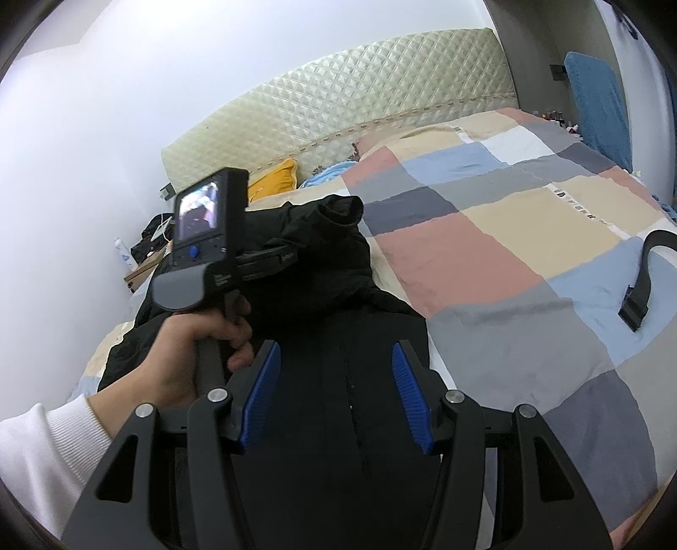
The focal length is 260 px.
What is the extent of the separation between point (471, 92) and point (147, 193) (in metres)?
1.805

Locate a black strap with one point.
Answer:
(643, 279)

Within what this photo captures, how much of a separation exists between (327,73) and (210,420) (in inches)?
43.96

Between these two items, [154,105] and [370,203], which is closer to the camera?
[370,203]

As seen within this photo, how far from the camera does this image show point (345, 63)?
755mm

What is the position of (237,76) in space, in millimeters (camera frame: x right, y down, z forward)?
(-450, -917, 851)

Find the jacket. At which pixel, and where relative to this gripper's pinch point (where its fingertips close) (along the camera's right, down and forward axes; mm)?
(334, 406), offset (-3, 69, 67)

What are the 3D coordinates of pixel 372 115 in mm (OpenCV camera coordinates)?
(144, -641, 873)

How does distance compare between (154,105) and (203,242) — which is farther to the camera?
(154,105)

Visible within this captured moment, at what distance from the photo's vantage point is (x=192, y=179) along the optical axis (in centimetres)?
108.3

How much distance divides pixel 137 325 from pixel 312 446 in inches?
15.32

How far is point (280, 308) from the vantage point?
0.947 ft

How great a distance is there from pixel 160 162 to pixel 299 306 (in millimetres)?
1438

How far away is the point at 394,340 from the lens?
0.779ft

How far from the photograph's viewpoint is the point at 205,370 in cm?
17.8

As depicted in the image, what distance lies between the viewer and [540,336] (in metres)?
0.202

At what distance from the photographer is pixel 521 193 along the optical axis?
0.409 meters

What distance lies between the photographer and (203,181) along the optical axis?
0.204 meters

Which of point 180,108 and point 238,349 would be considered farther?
point 180,108
